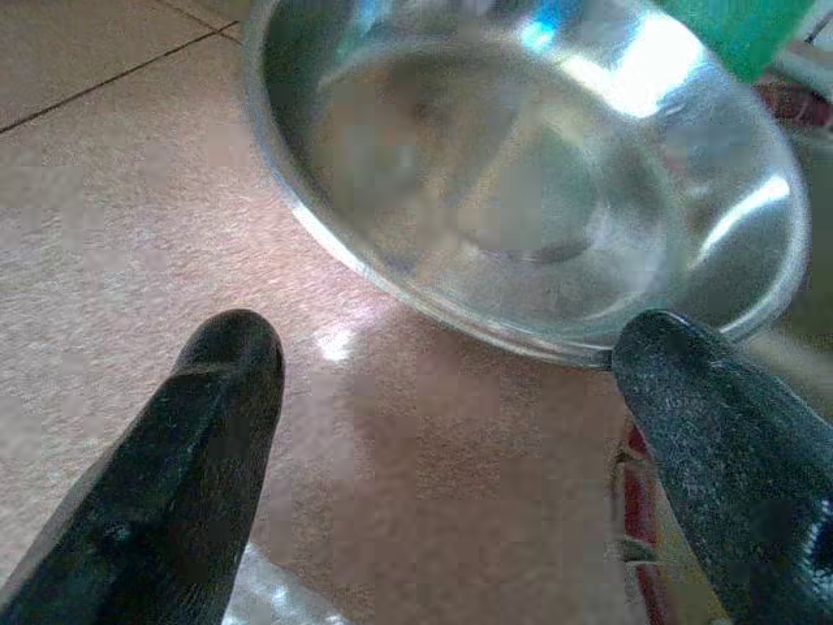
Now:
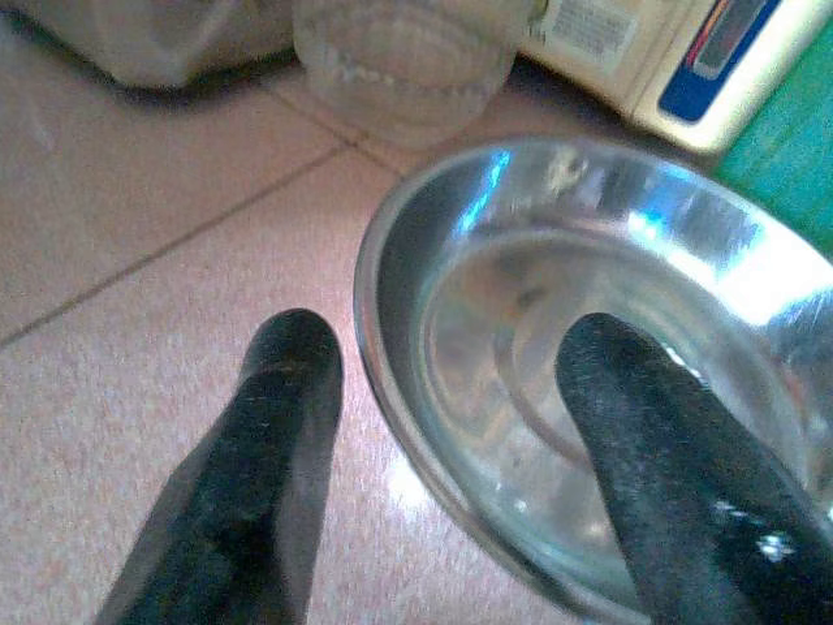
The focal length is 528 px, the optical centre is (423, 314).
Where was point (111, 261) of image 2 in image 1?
out of view
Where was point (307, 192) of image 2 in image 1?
[167, 77]
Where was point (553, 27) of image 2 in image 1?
out of view
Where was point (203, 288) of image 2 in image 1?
[42, 175]
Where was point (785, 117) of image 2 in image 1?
out of view
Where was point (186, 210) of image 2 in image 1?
[16, 94]
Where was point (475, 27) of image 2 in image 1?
out of view
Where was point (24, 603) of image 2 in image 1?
out of view
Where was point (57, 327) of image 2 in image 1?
out of view
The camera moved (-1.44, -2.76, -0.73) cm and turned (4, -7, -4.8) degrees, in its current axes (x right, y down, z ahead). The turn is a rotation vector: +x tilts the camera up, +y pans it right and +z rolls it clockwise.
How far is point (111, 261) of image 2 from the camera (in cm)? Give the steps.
In image 1: out of view, so can't triangulate
Depth by eye ≈ 16.5 cm
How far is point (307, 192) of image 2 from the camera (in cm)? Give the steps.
In image 1: (167, 77)
Lens distortion: small
Corrected for the turn = (167, 77) rotated by (-4, 7, 4.8) degrees = (266, 113)
Parallax in y = 113 - 192 = -79 px
Pixels from centre = 113 - 314 = -201 px
Depth = (focal length * move down - pixels from centre * move ahead) / parallax = (528 * (-2.76) - (-201) * (-0.73)) / (-79) = (-1457.28 - 146.73) / (-79) = -1604.01 / (-79) = 20.3 cm
